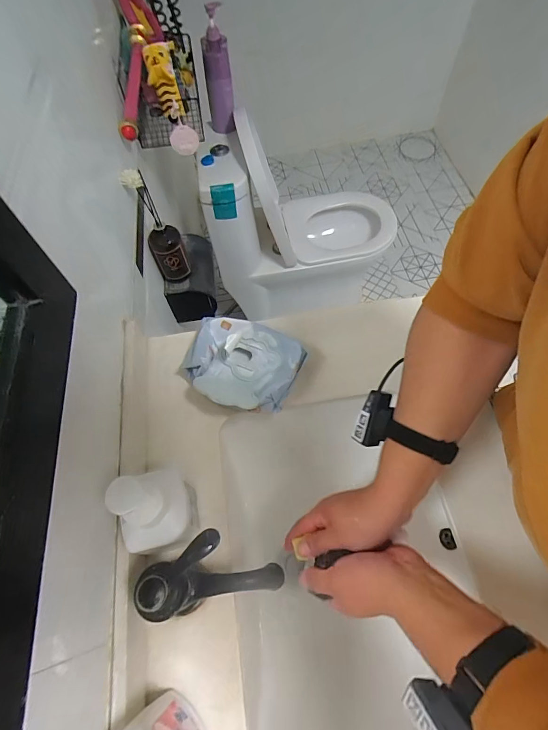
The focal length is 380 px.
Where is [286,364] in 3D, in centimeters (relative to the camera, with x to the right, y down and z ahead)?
(2.0, -0.2, 58.8)

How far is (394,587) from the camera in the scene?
1.214 feet

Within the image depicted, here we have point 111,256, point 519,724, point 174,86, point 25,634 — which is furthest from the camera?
point 111,256

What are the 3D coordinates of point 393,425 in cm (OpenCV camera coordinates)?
(13.9, 7.0, 43.5)

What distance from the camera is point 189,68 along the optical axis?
39.98 inches

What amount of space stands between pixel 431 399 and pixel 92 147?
3.256 ft

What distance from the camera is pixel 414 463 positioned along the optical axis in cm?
41.9

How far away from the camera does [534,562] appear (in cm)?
47.0

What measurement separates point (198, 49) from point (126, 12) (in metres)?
0.183

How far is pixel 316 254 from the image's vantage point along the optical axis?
144.7 centimetres

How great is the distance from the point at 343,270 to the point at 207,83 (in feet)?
2.528

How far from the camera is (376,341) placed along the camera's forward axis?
644mm

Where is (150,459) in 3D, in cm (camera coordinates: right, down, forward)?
(-18.7, 14.3, 56.8)

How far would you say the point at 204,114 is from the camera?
1.164m

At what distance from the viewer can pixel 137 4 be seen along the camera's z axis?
0.930 m

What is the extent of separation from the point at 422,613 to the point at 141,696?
334 mm

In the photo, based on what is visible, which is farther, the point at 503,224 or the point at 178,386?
the point at 178,386

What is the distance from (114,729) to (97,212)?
1.138 metres

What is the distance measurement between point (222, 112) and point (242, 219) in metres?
0.352

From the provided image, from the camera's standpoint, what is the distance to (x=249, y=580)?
1.402ft

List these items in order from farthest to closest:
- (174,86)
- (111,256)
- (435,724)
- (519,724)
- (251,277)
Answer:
(251,277), (111,256), (174,86), (435,724), (519,724)

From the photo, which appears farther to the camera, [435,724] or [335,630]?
[335,630]

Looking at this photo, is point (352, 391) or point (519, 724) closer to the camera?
point (519, 724)
